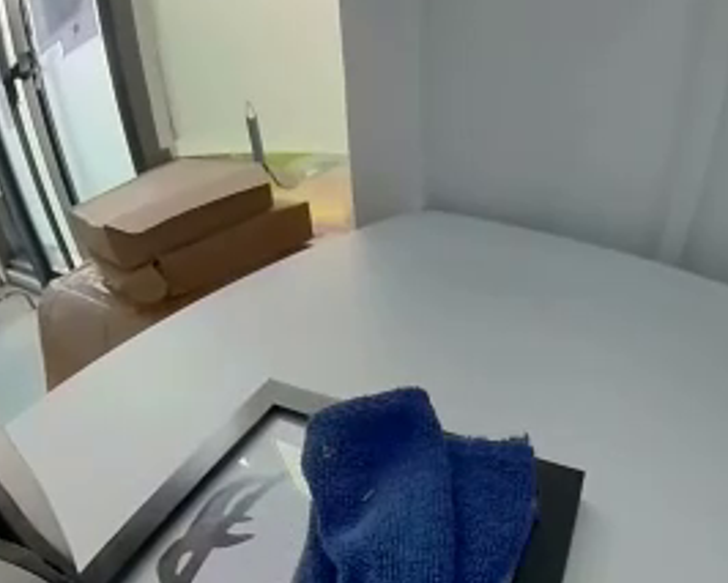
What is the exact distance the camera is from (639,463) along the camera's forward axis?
0.144 metres

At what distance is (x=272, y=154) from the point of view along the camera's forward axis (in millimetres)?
1053

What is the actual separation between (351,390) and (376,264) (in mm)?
162

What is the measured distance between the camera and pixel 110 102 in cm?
121.6

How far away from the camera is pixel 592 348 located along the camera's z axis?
0.221 metres

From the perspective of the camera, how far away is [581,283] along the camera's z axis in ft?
0.976

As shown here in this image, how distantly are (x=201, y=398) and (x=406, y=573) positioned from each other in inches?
6.66

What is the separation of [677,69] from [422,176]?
0.896 ft

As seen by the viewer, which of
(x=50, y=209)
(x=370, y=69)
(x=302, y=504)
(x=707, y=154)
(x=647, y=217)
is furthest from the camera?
(x=50, y=209)

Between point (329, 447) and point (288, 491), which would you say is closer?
point (329, 447)

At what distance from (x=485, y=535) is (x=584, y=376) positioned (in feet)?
0.461

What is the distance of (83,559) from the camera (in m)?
0.128

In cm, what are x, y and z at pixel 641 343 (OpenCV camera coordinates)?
(17.0, 2.5, 22.2)

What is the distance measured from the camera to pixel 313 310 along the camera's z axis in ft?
0.949

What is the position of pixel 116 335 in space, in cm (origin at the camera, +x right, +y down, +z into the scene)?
(-27.6, 3.8, 43.1)

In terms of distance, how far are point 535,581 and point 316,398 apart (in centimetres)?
12.2

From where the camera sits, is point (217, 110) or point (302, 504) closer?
point (302, 504)

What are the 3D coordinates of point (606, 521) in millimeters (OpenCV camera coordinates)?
(91, 82, 123)

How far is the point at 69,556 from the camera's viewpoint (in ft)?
0.340

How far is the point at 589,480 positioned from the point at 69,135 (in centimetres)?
199.2

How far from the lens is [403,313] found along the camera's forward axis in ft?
0.897

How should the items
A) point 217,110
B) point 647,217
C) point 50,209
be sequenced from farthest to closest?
point 50,209
point 217,110
point 647,217

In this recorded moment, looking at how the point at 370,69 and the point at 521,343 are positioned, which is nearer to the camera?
the point at 521,343
